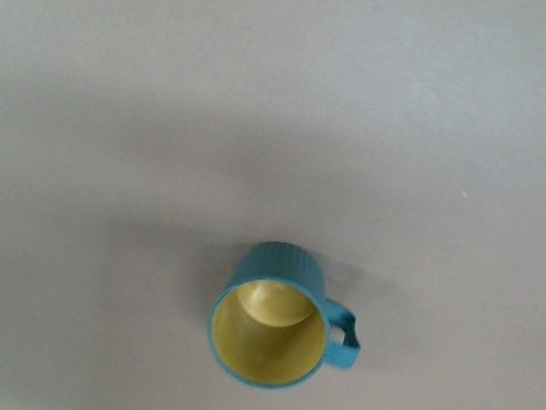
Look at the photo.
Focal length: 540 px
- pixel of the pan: no pan visible
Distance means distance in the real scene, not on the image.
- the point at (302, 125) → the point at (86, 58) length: 17.0 centimetres
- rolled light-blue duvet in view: N
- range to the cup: 42.8 centimetres
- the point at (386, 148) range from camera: 40.4 centimetres
